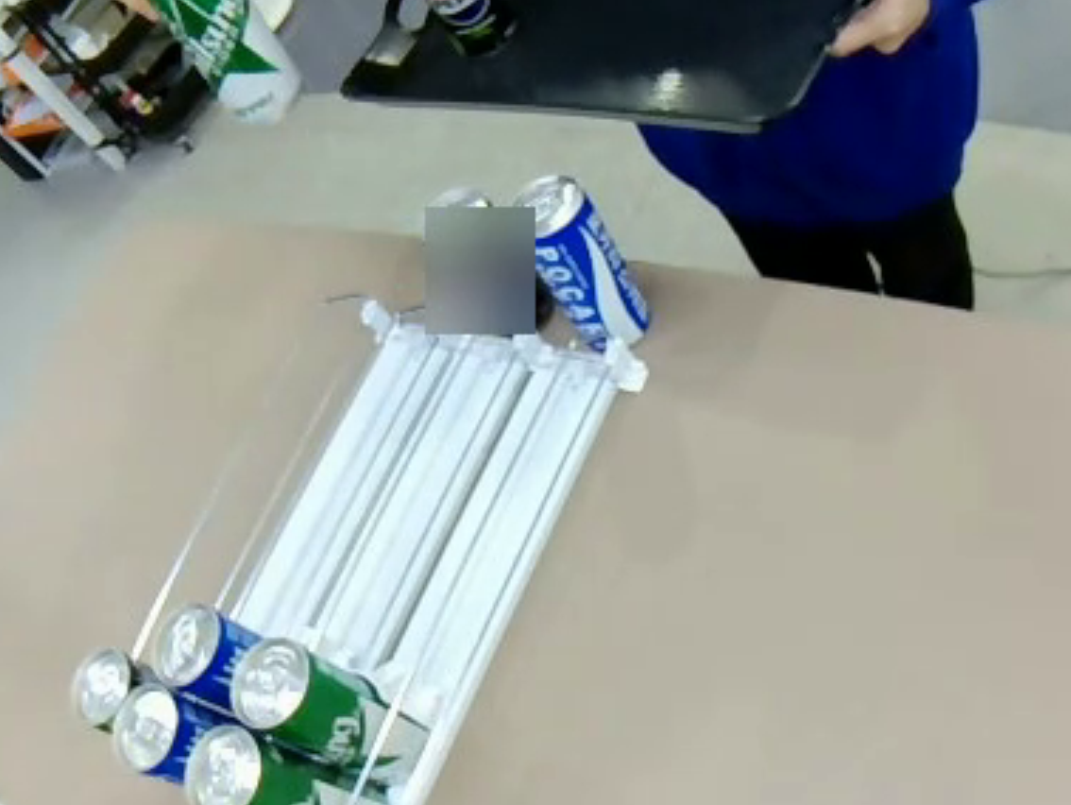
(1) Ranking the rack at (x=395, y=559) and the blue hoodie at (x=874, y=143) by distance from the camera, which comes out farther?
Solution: The blue hoodie
